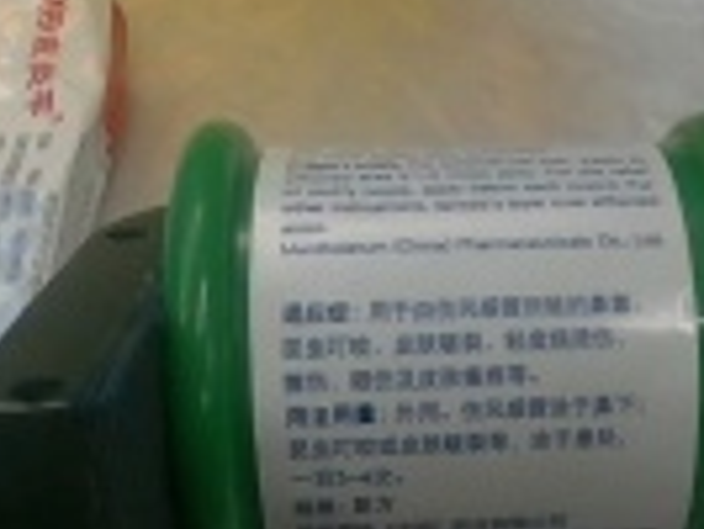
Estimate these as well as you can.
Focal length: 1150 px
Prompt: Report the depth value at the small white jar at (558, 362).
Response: Approximately 7.2 cm.

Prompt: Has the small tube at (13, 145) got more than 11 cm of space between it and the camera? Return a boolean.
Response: true

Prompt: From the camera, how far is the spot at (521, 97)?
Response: It's about 18.0 cm away.

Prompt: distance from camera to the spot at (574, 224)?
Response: 7.5 cm or so.

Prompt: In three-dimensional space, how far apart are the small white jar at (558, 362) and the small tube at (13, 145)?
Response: I'd say 10.3 cm.

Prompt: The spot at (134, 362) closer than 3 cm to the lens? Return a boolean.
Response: false

